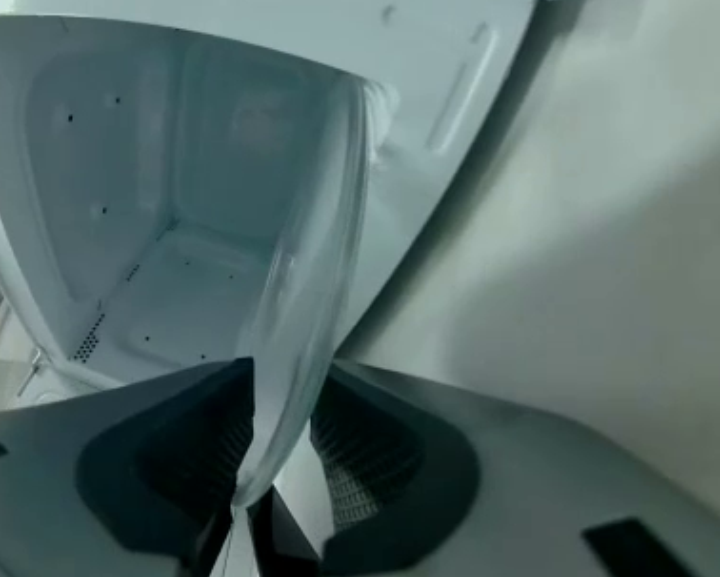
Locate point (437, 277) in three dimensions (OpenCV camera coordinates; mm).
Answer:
(33, -4, 127)

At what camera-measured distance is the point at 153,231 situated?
0.306 meters

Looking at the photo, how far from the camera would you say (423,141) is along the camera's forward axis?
0.269ft

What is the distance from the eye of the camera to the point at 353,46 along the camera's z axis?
60 millimetres

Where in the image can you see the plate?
(309, 299)

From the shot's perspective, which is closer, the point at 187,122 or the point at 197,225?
the point at 187,122

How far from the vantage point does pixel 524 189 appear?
3.50 inches

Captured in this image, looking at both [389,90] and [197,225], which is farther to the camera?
[197,225]

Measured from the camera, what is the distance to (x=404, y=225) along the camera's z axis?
10.4 centimetres

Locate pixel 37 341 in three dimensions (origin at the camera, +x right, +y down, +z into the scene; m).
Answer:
(-0.275, 0.067, 0.158)

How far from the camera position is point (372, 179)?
0.089 meters

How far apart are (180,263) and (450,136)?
0.357m

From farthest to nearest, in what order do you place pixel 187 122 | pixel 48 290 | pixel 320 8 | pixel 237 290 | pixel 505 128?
pixel 237 290
pixel 187 122
pixel 48 290
pixel 505 128
pixel 320 8

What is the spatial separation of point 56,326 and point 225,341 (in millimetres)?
169

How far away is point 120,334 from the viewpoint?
22.6 cm

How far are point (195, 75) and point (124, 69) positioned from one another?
0.094 meters

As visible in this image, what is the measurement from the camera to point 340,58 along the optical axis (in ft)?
0.201

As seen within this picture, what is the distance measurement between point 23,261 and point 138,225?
19.1 centimetres
